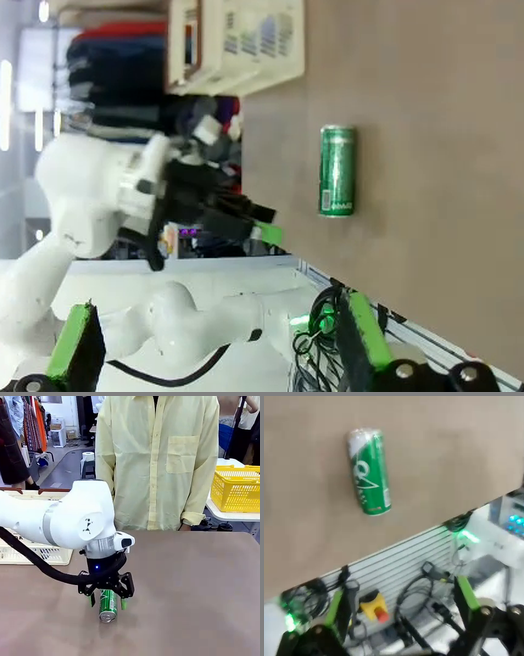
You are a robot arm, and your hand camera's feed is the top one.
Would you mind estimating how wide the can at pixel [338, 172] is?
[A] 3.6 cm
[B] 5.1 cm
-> [B]
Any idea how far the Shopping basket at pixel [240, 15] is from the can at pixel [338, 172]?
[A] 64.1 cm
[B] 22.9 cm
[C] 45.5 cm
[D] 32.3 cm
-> [D]
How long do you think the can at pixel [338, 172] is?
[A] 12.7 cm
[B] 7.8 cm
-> [A]
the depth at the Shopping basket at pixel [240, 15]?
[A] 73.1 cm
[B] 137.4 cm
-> [A]
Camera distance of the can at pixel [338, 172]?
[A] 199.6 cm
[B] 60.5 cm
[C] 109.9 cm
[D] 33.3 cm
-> [B]
